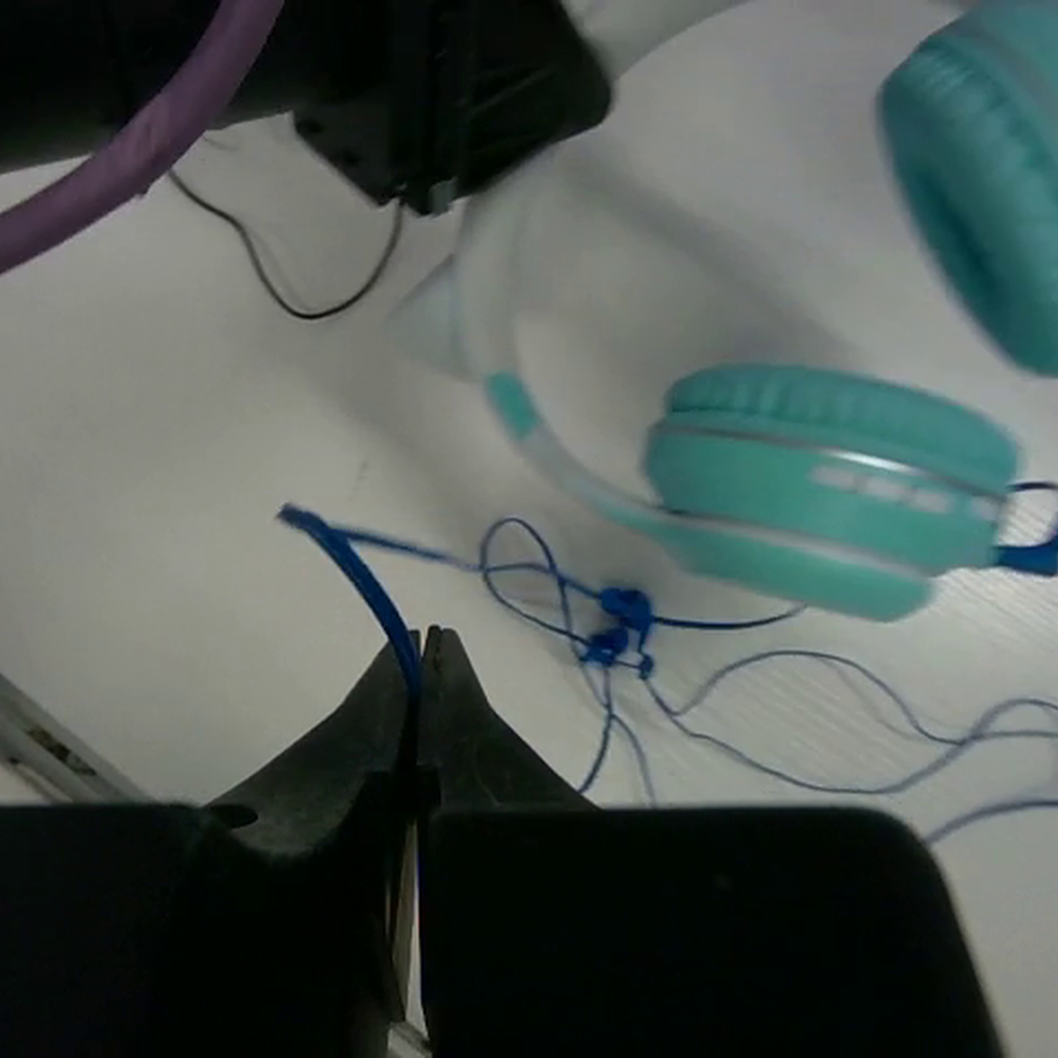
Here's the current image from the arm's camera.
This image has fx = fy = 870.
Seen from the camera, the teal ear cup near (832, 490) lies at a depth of 205 mm.
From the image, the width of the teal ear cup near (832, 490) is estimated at 56 mm.
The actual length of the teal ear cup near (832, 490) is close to 88 mm.
